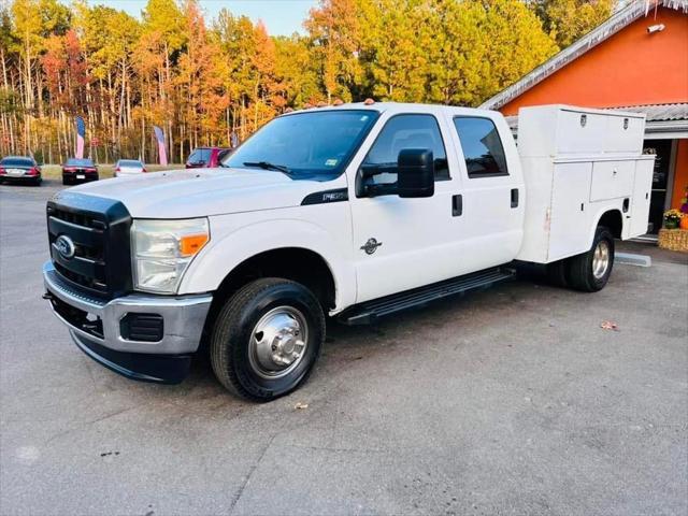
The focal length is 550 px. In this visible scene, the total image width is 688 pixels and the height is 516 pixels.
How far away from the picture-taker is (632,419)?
3.67m

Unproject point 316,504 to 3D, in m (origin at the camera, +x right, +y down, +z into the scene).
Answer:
(-0.14, 1.23, 2.74)

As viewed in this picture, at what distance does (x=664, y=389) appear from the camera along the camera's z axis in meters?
4.14

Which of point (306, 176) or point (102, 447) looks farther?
point (306, 176)

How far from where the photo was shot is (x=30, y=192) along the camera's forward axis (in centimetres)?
2367

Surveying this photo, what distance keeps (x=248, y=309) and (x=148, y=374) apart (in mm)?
719

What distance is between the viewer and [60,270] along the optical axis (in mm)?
3877

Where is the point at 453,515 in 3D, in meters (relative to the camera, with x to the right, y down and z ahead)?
(0.53, 1.24, 2.66)

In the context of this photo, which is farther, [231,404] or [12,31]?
[12,31]

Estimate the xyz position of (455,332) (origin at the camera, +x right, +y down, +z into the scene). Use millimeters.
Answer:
(1079, 725, 5352)

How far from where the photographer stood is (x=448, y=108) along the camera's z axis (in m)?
5.06

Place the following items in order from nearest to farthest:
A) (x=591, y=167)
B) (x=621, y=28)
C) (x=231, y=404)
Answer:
(x=231, y=404)
(x=591, y=167)
(x=621, y=28)

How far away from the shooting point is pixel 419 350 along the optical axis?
485cm

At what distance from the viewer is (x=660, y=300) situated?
673 centimetres

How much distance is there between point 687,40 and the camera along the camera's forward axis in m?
11.7

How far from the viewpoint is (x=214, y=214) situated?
131 inches

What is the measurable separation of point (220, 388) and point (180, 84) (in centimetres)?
3970

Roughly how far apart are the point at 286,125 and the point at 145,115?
1554 inches

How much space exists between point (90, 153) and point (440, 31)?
96.6 feet

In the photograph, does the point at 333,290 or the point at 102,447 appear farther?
the point at 333,290

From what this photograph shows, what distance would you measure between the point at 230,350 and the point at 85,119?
45469mm

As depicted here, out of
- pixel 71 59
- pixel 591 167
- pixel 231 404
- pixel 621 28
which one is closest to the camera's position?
pixel 231 404

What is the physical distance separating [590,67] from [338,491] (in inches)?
528
